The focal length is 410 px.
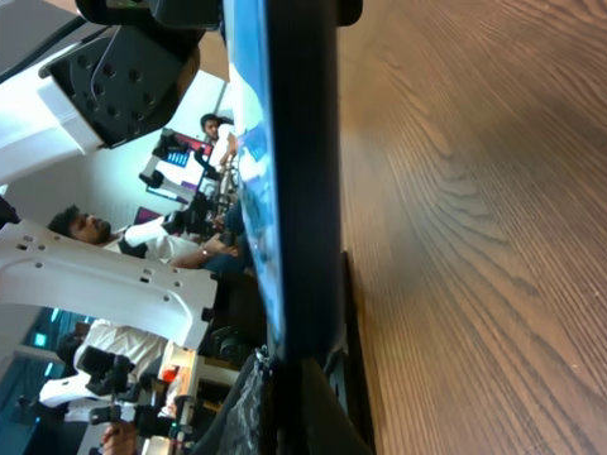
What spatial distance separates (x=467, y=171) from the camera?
380mm

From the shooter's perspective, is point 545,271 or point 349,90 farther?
point 349,90

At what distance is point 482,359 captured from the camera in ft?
0.957

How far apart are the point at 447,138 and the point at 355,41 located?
1.898 feet

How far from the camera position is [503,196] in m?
0.324

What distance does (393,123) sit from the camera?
0.571 metres

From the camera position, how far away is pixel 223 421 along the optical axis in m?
0.063

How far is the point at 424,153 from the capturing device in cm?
46.3

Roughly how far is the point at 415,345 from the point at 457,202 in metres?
0.135

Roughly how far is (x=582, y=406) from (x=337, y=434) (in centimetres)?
22.4

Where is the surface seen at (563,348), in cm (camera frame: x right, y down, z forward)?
(15.1, 7.0, 23.9)

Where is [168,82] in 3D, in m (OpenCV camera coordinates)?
(-0.076, -0.082, 0.228)

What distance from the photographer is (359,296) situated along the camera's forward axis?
495mm

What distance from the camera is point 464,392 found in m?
0.296

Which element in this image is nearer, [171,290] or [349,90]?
[171,290]

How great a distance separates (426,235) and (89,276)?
1.065 ft

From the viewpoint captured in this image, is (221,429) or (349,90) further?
(349,90)

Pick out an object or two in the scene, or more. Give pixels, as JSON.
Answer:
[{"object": "phone", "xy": [299, 151]}]
